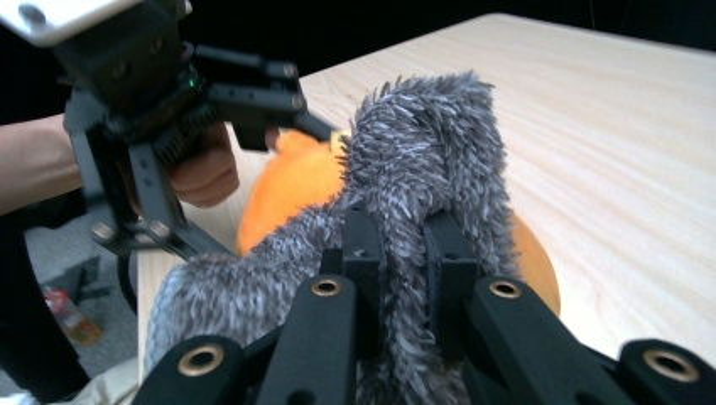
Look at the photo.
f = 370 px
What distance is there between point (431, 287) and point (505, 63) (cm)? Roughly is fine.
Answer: 46 centimeters
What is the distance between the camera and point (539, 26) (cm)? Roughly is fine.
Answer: 55 centimeters
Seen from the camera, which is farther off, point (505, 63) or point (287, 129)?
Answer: point (505, 63)
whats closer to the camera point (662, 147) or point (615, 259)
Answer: point (615, 259)
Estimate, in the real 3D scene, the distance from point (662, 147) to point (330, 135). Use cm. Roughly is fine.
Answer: 28 centimeters
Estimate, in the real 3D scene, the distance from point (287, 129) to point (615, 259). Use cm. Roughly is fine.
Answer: 21 centimeters
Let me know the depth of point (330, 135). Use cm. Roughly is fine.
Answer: 18 centimeters
